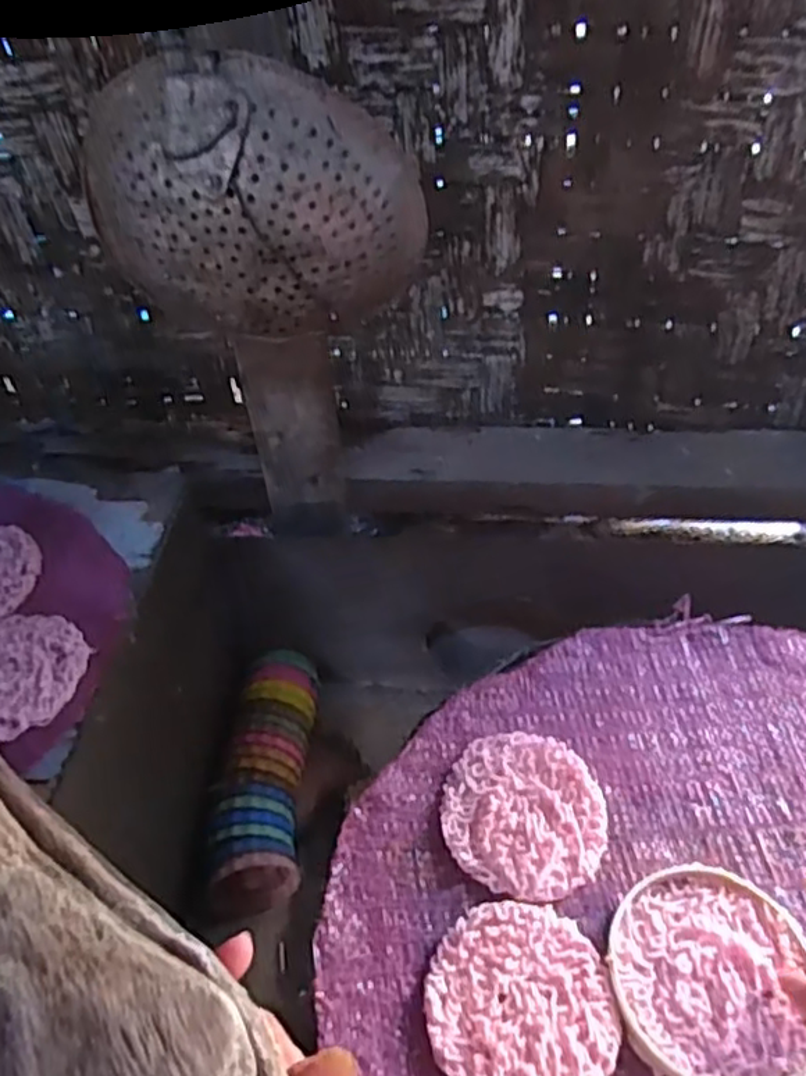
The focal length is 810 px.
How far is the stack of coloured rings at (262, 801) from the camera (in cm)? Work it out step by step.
Endpoints: (272, 651), (243, 919)
Real span ≈ 20.5 cm
Span in pixels = √((272 − 243)² + (919 − 651)²) = 270 px
Depth = focal length × real span / span in pixels = 810 × 20.5 / 270 = 61.5 cm
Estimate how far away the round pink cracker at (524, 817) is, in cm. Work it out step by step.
Endpoints: (523, 731), (523, 901)
Real span ≈ 8.4 cm
Span in pixels = 901 − 731 = 170 px
Depth = focal length × real span / span in pixels = 810 × 8.4 / 170 = 40.0 cm
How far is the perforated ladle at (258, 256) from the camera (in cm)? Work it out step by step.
Endpoints: (89, 108), (346, 510)
Real span ≈ 30.1 cm
Span in pixels = √((346 − 89)² + (510 − 108)²) = 477 px
Depth = focal length × real span / span in pixels = 810 × 30.1 / 477 = 51.1 cm
